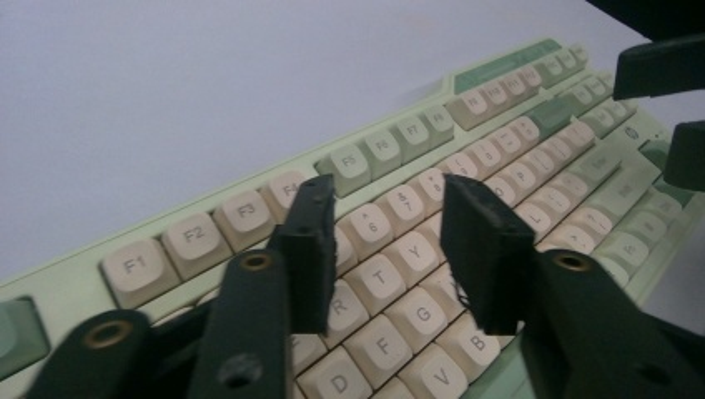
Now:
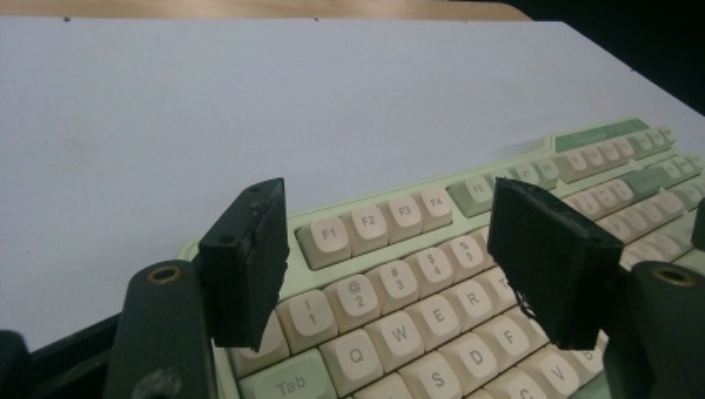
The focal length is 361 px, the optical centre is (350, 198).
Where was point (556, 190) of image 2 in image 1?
[453, 142]
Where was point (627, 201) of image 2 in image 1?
[533, 142]
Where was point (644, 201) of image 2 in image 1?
[551, 138]
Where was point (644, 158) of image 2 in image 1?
[555, 85]
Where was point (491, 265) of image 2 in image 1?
[366, 256]
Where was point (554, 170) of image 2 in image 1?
[447, 119]
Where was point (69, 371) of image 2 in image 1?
on the gripper
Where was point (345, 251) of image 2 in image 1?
[161, 286]
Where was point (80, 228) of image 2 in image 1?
out of view
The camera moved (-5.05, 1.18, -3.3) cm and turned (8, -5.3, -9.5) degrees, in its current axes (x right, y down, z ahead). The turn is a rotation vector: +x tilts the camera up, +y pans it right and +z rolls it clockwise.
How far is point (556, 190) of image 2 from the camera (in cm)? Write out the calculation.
Match in image 1: (453, 142)
Lens distortion: small
Corrected for the turn = (453, 142) rotated by (-8, 5.3, 9.5) degrees = (493, 213)
Parallax in x = 493 - 556 = -63 px
Pixels from centre = 493 - 350 = 143 px
Depth = (focal length * move right - pixels from centre * move ahead) / parallax = (361 * (-5.05) - 143 * (-3.3)) / (-63) = (-1823.05 - (-471.9)) / (-63) = -1351.15 / (-63) = 21.4 cm
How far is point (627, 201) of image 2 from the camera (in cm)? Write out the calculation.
Match in image 1: (533, 142)
Lens distortion: small
Corrected for the turn = (533, 142) rotated by (-8, 5.3, 9.5) degrees = (579, 226)
Parallax in x = 579 - 627 = -48 px
Pixels from centre = 579 - 350 = 229 px
Depth = (focal length * move right - pixels from centre * move ahead) / parallax = (361 * (-5.05) - 229 * (-3.3)) / (-48) = (-1823.05 - (-755.7)) / (-48) = -1067.35 / (-48) = 22.2 cm
